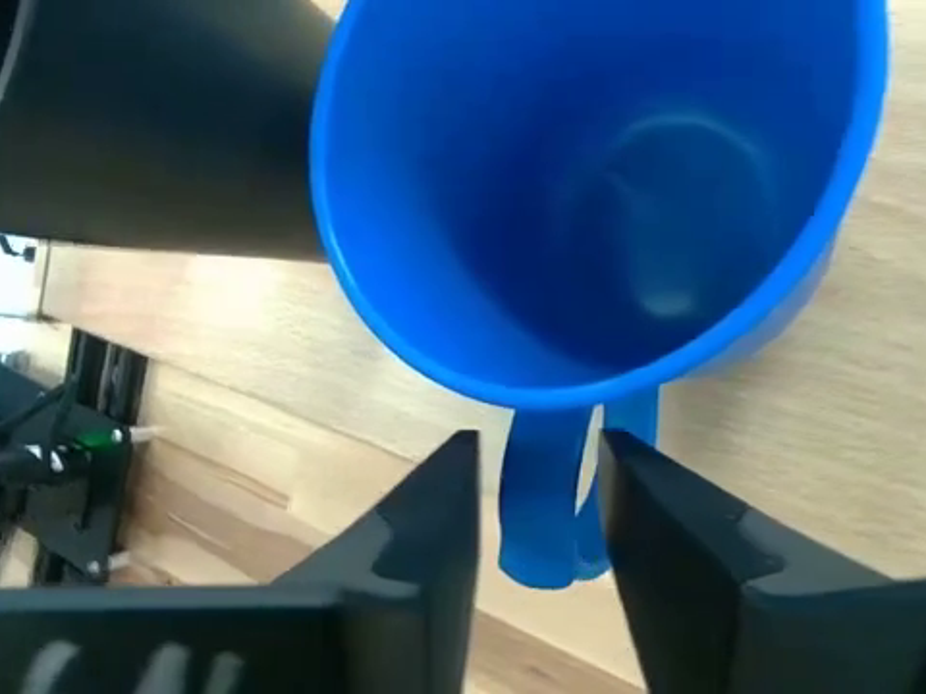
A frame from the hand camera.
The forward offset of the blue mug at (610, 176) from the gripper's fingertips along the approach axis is 0.06 m.
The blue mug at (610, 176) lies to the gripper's right.
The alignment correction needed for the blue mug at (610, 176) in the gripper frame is 0.02 m right and 0.04 m up.
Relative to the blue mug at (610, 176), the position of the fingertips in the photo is lower.
